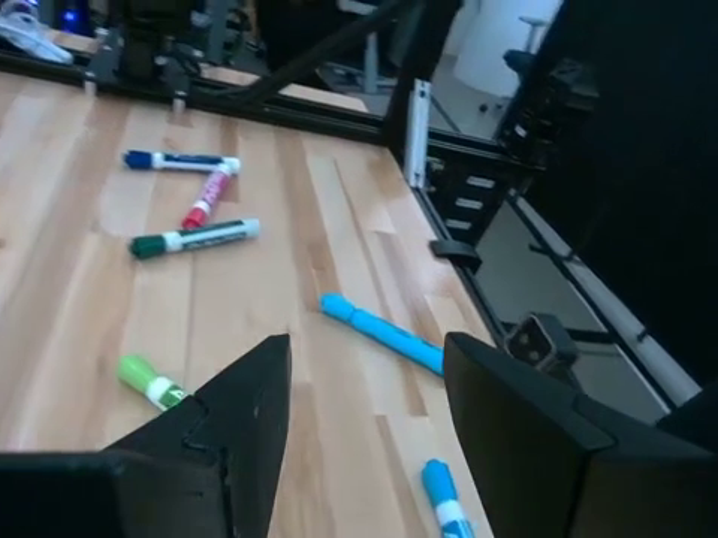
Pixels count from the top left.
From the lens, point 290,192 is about 21.8 inches away.
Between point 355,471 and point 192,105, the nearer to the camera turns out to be point 355,471.
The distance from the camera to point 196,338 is 13.7 inches.
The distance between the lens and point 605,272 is 90.2 inches.
